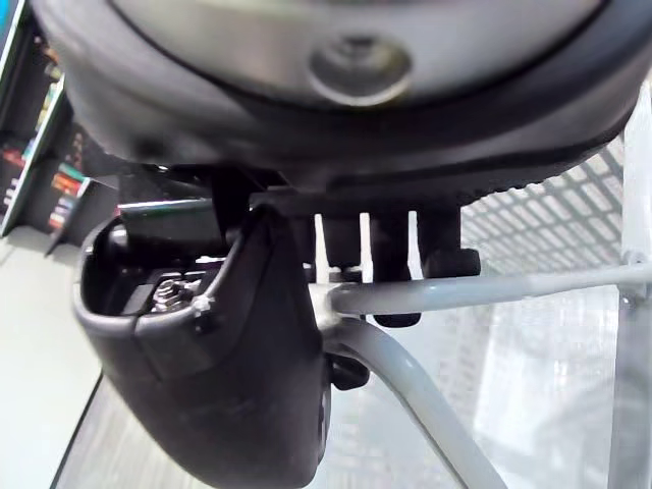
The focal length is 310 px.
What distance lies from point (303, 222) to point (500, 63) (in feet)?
0.220

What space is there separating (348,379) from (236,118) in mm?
94

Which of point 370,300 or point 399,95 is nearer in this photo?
point 399,95

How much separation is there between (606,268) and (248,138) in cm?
18.1

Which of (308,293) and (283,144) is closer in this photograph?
(283,144)

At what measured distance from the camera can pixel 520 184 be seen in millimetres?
73

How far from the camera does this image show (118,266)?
0.063m

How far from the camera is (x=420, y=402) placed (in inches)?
3.78

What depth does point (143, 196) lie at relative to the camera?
60 mm

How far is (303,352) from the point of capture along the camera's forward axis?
0.245ft

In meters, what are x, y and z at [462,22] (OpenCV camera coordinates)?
(0.017, -0.030, 0.041)

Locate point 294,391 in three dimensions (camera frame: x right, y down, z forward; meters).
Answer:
(-0.008, 0.032, 0.070)

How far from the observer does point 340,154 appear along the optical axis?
5.4 centimetres

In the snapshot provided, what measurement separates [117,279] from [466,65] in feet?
0.240

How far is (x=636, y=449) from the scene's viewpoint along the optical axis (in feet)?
0.538

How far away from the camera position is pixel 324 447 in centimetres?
9.7

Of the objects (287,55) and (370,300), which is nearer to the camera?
(287,55)

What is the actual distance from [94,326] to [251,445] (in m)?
0.037

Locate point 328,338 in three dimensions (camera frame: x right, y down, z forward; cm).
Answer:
(-0.1, 2.8, 9.7)

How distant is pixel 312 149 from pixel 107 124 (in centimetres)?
3.5

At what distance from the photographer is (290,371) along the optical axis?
0.068m

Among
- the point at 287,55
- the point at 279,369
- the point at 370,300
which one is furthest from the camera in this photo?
the point at 370,300

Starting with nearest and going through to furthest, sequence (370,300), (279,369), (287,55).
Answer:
(287,55) → (279,369) → (370,300)
